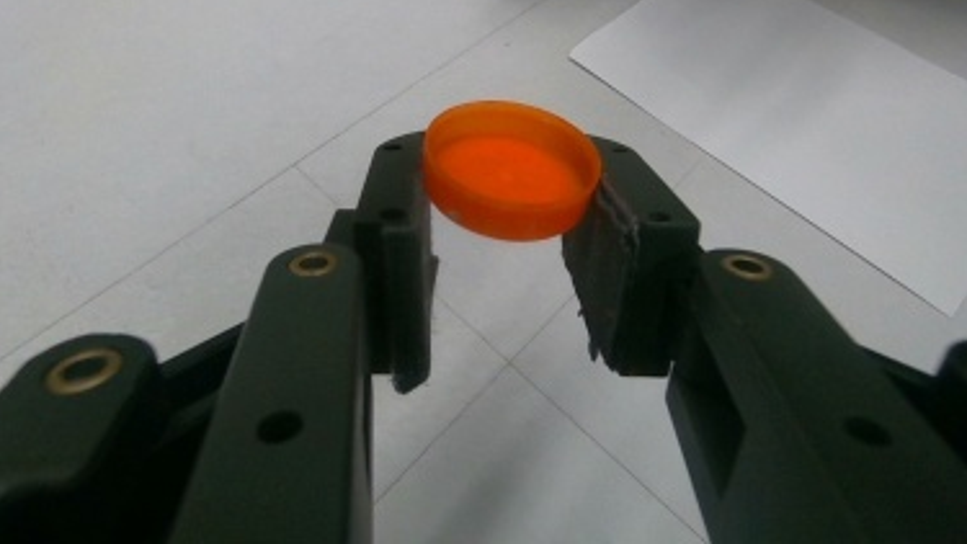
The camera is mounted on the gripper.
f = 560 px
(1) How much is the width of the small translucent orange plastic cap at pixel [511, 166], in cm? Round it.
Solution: 3 cm
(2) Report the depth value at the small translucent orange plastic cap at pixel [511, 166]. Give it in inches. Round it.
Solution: 4 in
